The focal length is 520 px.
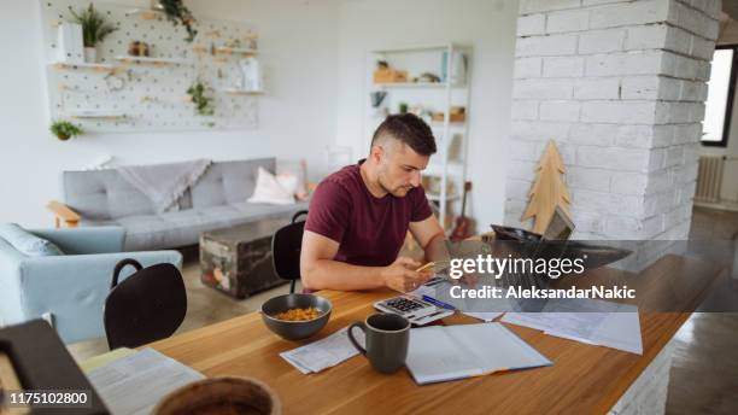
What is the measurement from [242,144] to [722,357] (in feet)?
13.9

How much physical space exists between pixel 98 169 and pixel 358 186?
3.13m

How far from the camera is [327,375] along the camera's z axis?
1.01 metres

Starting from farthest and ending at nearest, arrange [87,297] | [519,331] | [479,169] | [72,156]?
[479,169] → [72,156] → [87,297] → [519,331]

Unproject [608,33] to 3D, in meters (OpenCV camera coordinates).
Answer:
(0.82, -0.60, 1.76)

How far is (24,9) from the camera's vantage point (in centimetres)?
371

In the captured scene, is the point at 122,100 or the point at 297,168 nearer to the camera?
the point at 122,100

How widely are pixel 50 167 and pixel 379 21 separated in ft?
11.1

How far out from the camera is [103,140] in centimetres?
420

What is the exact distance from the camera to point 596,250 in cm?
166

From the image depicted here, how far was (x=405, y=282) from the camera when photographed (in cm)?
142

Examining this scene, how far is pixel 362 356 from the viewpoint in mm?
1096

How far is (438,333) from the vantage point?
3.92 feet

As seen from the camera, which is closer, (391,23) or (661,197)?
(661,197)

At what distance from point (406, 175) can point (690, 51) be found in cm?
112

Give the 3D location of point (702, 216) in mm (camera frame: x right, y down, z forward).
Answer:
(4223, 115, 6531)

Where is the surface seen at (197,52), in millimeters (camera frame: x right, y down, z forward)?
(-1548, -1395, 4645)

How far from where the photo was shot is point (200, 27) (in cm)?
463

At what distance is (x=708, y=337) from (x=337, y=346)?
116 inches

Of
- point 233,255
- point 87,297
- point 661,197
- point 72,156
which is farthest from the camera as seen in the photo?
point 72,156

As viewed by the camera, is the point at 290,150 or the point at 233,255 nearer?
the point at 233,255

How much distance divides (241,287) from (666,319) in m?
2.65

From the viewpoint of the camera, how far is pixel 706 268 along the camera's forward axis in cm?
180
